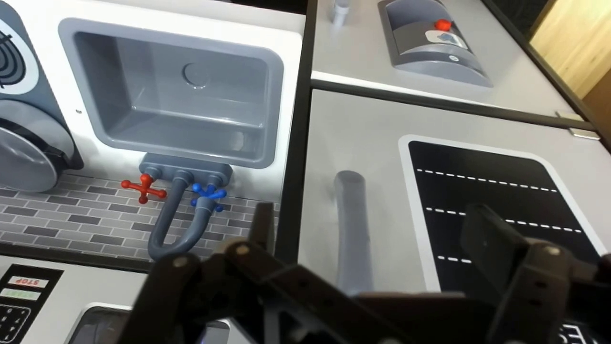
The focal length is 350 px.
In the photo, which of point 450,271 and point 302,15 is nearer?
point 450,271

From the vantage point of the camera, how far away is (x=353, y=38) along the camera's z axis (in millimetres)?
404

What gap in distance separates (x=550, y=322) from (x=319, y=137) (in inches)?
8.54

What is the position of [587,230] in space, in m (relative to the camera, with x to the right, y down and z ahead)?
(0.195, 0.039, 0.242)

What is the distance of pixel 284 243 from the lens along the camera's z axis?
8.14 inches

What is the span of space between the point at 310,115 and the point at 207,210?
0.192 metres

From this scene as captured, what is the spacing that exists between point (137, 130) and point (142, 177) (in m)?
0.087

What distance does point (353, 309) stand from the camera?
81 millimetres

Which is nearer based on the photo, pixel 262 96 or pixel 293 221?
pixel 293 221

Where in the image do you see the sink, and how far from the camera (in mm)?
(181, 105), 538 mm

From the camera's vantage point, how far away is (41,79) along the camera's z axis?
44.0 centimetres

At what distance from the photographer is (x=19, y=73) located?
17.16 inches

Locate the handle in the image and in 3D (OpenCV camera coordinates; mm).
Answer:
[353,234], at (26, 32, 186)

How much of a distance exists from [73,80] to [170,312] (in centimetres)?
46.2

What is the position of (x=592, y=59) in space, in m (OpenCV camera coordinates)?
(0.463, -0.183, 0.564)

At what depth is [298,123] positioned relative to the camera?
11.38 inches

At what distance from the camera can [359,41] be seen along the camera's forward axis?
40.0cm

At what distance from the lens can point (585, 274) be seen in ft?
0.366

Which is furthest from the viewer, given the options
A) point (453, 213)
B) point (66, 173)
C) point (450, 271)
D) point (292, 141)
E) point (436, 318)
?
point (66, 173)

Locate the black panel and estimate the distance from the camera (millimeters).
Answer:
(506,197), 257 millimeters
